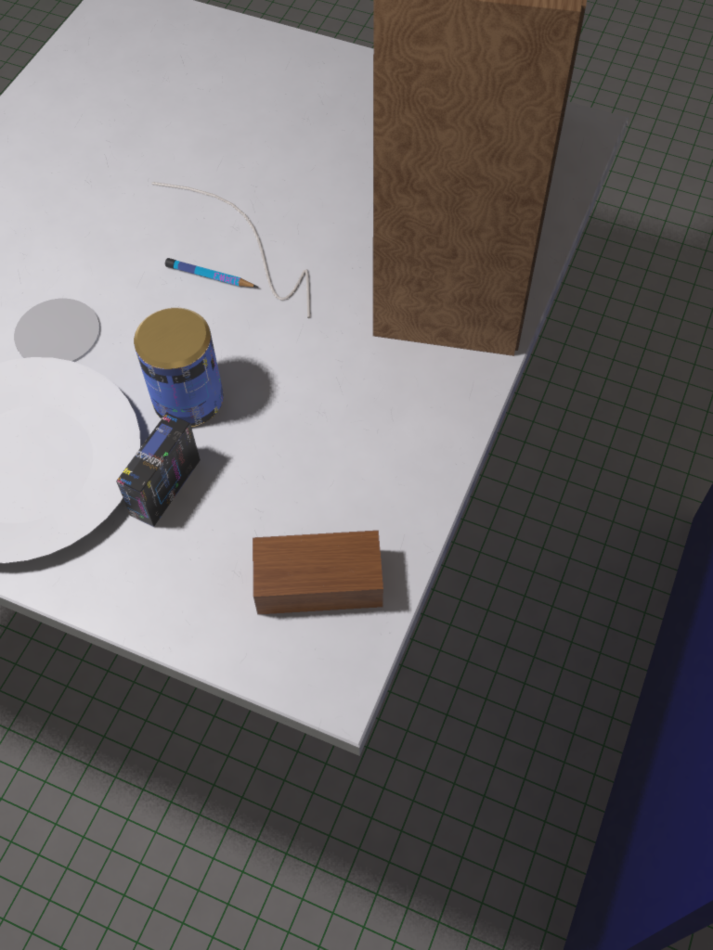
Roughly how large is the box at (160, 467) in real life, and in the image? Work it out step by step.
True size ≈ 10.5 cm
Edge pixels: (129, 512), (190, 424)
Size in the image = √((190 − 129)² + (512 − 424)²) = 107 px
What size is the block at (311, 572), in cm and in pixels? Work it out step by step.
True size ≈ 11.6 cm
Edge pixels: (253, 576), (381, 568)
Size in the image = √((381 − 253)² + (576 − 568)²) = 128 px
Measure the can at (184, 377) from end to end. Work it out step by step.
True size ≈ 12.4 cm
Edge pixels: (163, 309), (199, 424)
Size in the image = √((199 − 163)² + (424 − 309)²) = 121 px
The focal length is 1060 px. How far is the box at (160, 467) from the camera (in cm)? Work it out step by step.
Distance = focal length × true size ÷ size in the image = 1060 × 10.5 ÷ 107 = 104.0 cm
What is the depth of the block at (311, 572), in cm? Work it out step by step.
Distance = focal length × true size ÷ size in the image = 1060 × 11.6 ÷ 128 = 96.1 cm
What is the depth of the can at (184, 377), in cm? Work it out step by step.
Distance = focal length × true size ÷ size in the image = 1060 × 12.4 ÷ 121 = 108.6 cm
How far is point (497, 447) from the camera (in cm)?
208.5
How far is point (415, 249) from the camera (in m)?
1.023
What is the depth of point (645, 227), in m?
2.372
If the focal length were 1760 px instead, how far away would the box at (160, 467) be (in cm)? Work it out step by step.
Distance = focal length × true size ÷ size in the image = 1760 × 10.5 ÷ 107 = 172.7 cm
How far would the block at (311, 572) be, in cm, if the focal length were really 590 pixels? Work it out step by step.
Distance = focal length × true size ÷ size in the image = 590 × 11.6 ÷ 128 = 53.5 cm
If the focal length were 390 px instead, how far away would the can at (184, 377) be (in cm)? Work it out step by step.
Distance = focal length × true size ÷ size in the image = 390 × 12.4 ÷ 121 = 40.0 cm
